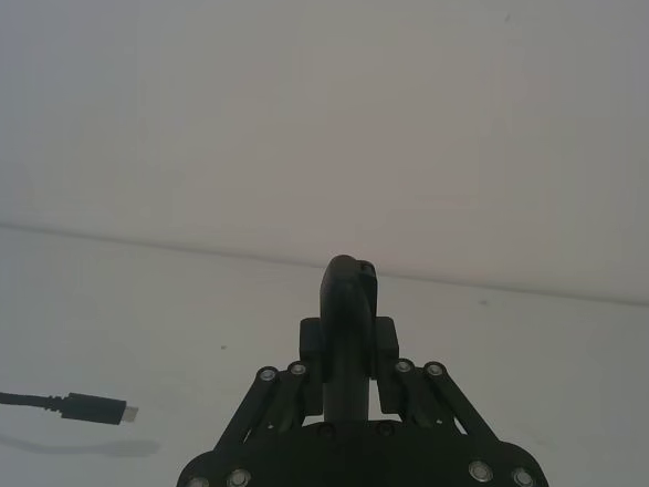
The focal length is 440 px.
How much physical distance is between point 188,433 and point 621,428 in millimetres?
313

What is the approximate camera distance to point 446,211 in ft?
1.504

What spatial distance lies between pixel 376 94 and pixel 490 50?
0.352 ft

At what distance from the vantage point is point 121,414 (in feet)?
1.039

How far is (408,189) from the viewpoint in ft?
1.496

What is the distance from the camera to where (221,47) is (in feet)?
1.416

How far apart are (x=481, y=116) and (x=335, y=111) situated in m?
0.140

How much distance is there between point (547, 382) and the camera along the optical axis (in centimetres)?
35.4

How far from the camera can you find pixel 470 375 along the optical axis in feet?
1.184

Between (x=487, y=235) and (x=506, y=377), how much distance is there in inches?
6.25

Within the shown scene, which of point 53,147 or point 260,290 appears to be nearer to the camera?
point 260,290

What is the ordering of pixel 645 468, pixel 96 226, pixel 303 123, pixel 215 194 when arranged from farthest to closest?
pixel 96 226, pixel 215 194, pixel 303 123, pixel 645 468

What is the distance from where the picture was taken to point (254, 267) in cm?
52.1

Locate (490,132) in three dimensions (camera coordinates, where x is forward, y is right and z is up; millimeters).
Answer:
(412, 158, 106)

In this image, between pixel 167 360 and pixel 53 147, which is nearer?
pixel 167 360

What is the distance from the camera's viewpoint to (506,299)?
0.463 meters

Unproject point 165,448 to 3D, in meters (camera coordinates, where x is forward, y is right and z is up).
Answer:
(0.297, -0.108, -0.140)

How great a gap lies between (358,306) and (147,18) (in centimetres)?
42.5

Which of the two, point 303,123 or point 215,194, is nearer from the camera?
point 303,123

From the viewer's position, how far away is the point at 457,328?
16.49 inches

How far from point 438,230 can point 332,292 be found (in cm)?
34.4

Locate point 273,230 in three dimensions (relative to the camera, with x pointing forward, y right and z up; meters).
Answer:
(0.516, -0.060, 0.015)

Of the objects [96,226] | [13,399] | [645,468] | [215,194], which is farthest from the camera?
[96,226]
